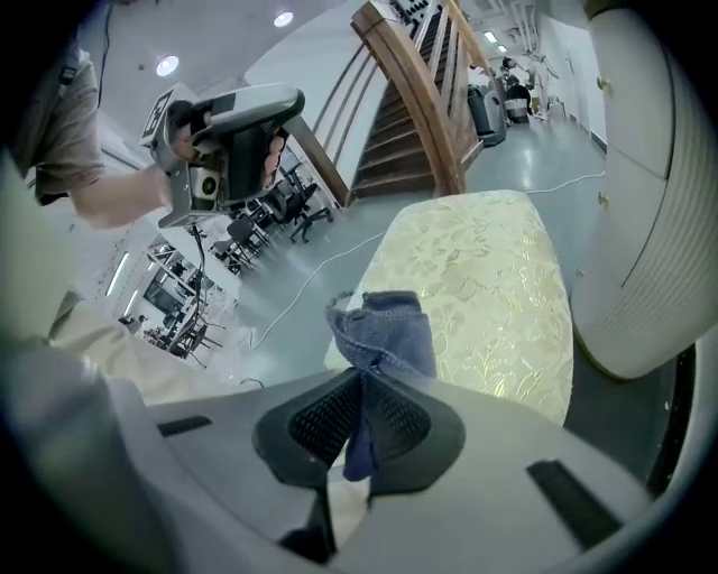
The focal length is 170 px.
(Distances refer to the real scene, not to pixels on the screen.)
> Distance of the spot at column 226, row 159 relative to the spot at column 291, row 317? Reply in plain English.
Straight-line distance, the spot at column 291, row 317 to the spot at column 226, row 159: 1.045 m.
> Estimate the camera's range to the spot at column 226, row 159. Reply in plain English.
The spot at column 226, row 159 sits 0.129 m from the camera.
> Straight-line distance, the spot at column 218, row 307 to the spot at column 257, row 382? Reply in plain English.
Taking depth into account, the spot at column 218, row 307 and the spot at column 257, row 382 are 2.715 m apart.
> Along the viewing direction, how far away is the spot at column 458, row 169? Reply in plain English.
The photo places the spot at column 458, row 169 at a depth of 0.840 m.
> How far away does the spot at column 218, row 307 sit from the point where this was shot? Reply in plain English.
Along the camera's viewing axis, the spot at column 218, row 307 is 2.548 m out.
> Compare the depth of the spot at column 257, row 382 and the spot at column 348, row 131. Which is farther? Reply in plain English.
Of the spot at column 257, row 382 and the spot at column 348, row 131, the camera is farther from the spot at column 348, row 131.
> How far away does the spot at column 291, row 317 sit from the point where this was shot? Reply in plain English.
The photo places the spot at column 291, row 317 at a depth of 1.056 m.
